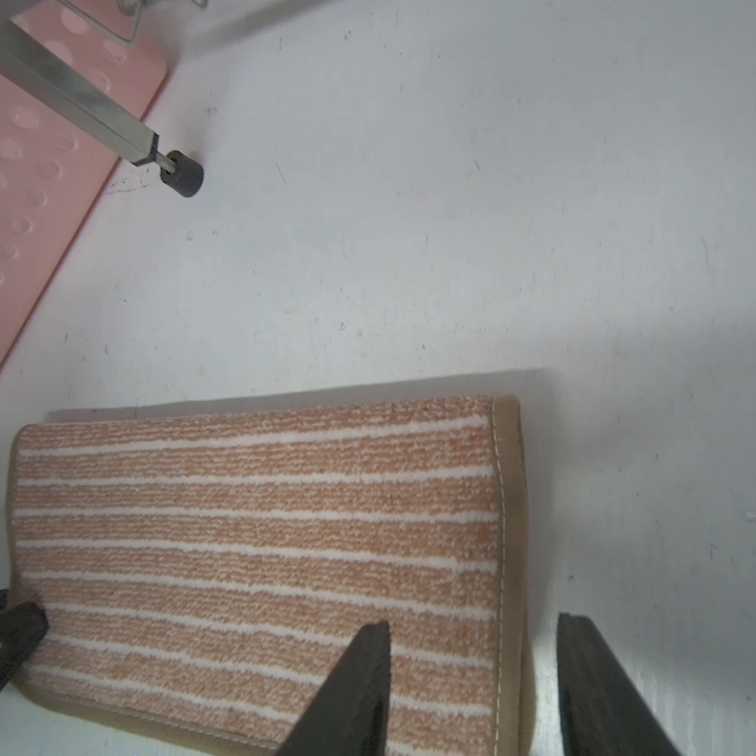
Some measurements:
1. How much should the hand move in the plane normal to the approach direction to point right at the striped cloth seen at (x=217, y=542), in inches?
left 3.3 inches, then down 1.4 inches
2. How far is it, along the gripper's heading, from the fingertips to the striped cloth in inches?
2.4 inches
